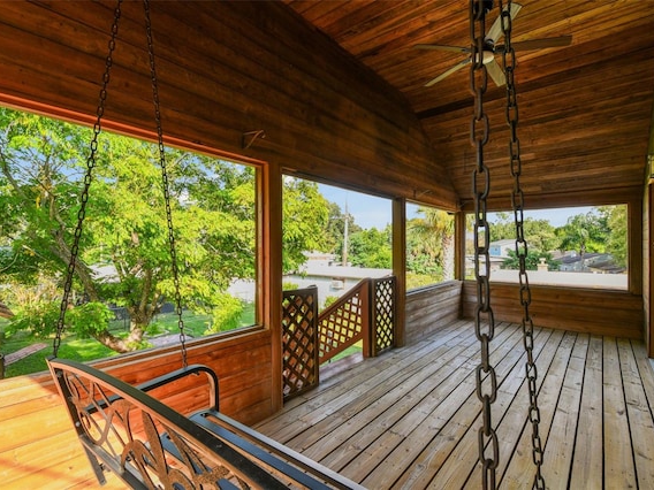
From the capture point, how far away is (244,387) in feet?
8.53

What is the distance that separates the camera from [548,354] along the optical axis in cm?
434

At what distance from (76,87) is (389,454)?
2.96 metres

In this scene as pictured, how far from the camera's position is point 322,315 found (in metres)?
3.99

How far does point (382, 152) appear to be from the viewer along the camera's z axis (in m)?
4.21

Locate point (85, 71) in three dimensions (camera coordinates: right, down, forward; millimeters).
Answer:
(-1362, -978, 1847)

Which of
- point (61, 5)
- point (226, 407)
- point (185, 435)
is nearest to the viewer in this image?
point (185, 435)

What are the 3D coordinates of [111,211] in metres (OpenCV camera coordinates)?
(-1.71, -0.27, 2.60)

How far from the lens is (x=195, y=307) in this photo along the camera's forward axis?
3179mm

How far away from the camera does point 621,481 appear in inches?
77.8

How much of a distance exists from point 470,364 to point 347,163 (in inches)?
110

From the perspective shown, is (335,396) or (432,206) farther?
(432,206)

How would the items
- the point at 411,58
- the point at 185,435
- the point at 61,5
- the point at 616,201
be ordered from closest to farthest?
1. the point at 185,435
2. the point at 61,5
3. the point at 411,58
4. the point at 616,201

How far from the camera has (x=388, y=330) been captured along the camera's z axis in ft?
14.9

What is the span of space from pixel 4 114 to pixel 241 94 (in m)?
1.46

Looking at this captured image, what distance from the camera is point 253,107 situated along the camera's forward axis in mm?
2680

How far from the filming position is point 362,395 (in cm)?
313

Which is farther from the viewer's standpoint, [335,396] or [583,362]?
[583,362]

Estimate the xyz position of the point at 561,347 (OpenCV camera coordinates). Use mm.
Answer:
(3289, 1447, 4612)

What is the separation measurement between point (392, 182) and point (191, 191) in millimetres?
2520

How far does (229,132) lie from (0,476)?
2.33 meters

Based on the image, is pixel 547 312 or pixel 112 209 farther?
pixel 547 312

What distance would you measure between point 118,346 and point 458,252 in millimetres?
5850
